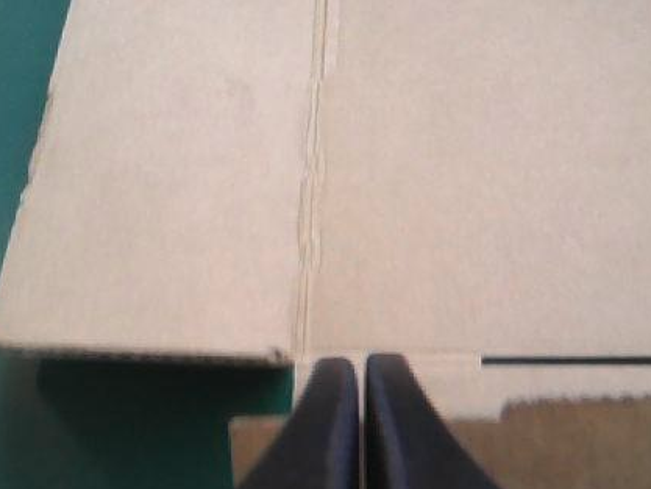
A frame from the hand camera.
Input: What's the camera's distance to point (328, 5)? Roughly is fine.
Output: Roughly 32 centimeters.
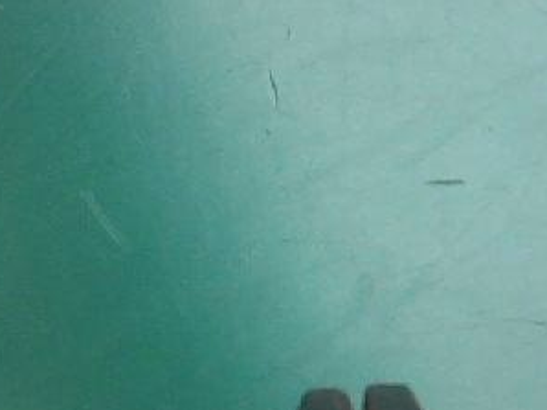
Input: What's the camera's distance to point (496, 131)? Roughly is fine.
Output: Roughly 23 centimeters.
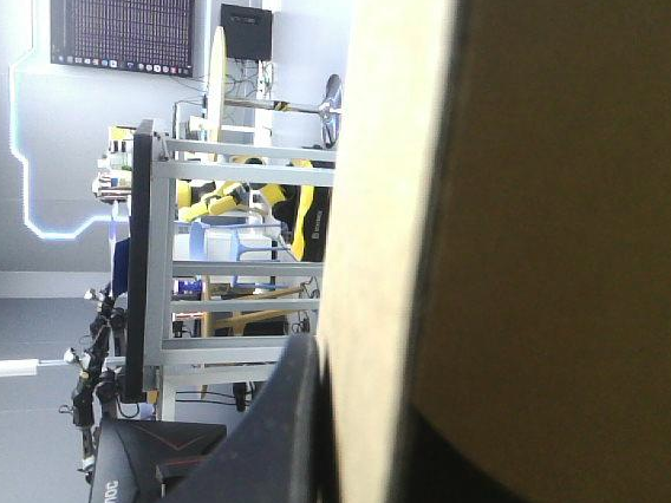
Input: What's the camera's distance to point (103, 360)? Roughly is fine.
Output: Roughly 215 centimeters.
